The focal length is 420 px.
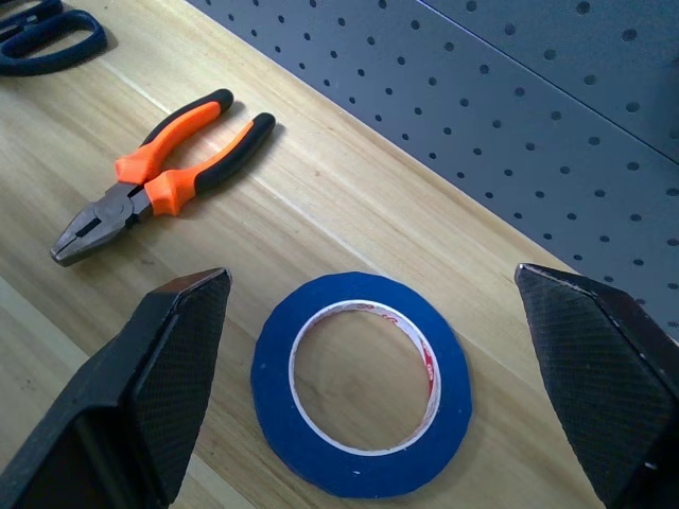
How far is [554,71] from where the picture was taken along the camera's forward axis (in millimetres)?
213

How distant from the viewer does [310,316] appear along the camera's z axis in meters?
0.227

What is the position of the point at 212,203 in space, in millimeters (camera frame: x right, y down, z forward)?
(-73, -31, 253)

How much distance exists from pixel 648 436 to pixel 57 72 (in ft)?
1.159

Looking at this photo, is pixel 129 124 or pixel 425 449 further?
pixel 129 124

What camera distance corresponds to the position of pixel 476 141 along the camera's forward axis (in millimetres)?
267

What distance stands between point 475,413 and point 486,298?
71 mm

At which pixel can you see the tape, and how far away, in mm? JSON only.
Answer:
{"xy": [361, 397], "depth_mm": 217}

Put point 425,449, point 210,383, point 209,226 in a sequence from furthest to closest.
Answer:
point 209,226, point 425,449, point 210,383

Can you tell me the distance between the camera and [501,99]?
23.9 centimetres

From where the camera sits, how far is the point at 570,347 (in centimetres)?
8.0

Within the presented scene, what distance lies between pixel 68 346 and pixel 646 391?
0.744 feet

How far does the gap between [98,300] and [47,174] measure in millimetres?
89

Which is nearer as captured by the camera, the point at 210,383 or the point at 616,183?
the point at 210,383

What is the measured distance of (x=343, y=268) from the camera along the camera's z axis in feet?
0.823

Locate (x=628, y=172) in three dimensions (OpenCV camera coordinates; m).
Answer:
(0.161, -0.045, 0.226)

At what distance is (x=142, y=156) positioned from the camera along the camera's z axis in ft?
0.792

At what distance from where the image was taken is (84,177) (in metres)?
0.245
